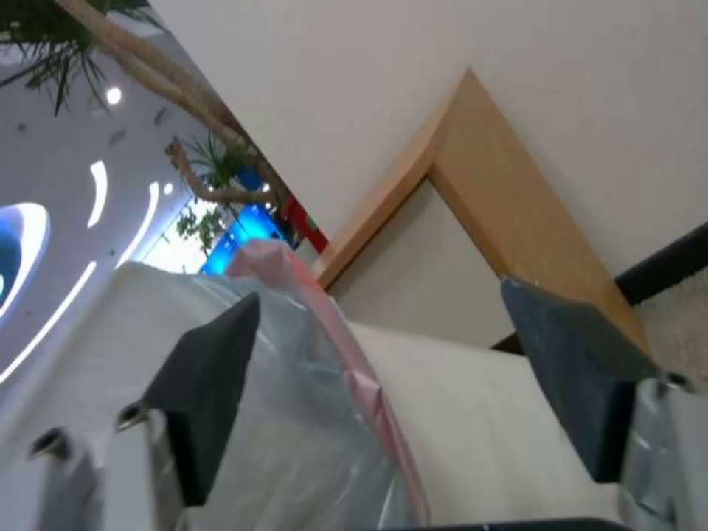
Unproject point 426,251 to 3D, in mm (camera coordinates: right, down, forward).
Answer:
(73, -12, 363)

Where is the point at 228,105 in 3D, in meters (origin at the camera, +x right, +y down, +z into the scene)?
(-0.266, -0.261, 0.764)

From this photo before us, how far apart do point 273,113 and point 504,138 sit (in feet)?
1.476

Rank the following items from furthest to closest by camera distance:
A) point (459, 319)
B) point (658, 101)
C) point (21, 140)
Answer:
point (21, 140)
point (658, 101)
point (459, 319)

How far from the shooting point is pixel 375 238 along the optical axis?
375 mm

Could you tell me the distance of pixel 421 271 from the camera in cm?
37.7

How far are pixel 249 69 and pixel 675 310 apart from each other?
822mm

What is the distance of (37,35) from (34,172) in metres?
2.557

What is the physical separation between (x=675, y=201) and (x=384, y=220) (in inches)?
20.78

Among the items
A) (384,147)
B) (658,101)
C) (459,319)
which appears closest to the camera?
(459,319)

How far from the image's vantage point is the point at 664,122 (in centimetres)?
52.3

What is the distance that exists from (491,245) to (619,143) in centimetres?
38.6

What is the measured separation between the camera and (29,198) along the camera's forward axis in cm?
330.3

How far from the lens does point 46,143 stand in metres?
3.208

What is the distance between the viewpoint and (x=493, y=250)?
0.332 metres

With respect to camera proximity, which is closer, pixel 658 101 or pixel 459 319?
pixel 459 319

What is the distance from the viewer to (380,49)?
614 millimetres

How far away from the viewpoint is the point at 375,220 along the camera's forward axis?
348 millimetres

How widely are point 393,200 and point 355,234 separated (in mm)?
52

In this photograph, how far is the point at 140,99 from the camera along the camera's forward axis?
12.616 feet

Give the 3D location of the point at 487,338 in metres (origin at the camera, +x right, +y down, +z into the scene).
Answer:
(0.142, 0.056, 0.383)
